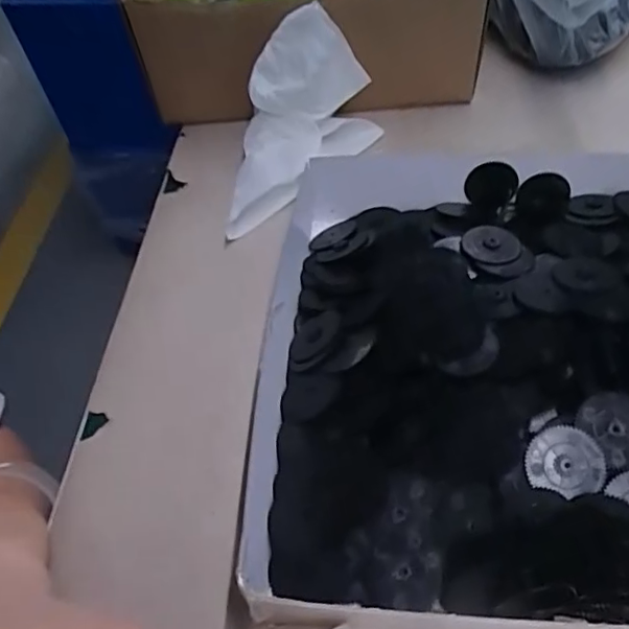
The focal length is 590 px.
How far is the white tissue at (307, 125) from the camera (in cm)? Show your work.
Edges: (225, 237), (381, 127)
Physical span ≈ 10.4 cm
Span in the image = √((381 - 225)² + (237 - 127)²) = 191 px
Distance from the camera = focal length × physical span / span in the image = 590 × 10.4 / 191 = 32.1 cm
